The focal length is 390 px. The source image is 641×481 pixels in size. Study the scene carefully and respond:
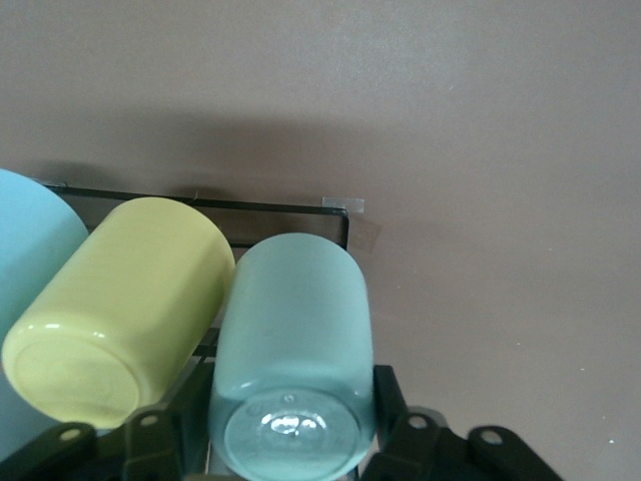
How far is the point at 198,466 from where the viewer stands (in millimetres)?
137

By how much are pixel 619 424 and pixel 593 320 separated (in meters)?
0.13

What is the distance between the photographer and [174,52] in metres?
0.24

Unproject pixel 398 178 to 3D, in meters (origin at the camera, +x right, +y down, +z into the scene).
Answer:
(0.053, -0.045, 0.276)

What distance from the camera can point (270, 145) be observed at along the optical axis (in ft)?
0.87

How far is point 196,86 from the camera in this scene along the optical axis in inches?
9.90

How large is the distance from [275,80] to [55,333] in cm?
19.2

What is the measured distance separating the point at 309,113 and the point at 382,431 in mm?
200

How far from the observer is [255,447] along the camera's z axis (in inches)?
5.13

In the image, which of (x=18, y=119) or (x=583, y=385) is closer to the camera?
(x=18, y=119)

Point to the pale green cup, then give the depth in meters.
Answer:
[292,354], 0.128 meters

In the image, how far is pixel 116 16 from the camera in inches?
9.30

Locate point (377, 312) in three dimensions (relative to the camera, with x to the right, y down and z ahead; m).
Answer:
(0.044, 0.057, 0.317)

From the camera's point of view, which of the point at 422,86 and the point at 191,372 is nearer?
the point at 191,372

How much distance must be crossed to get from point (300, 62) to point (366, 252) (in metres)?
0.14

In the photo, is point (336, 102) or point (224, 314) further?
point (336, 102)

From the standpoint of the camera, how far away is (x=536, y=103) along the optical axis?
0.850 feet

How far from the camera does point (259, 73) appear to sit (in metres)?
0.25
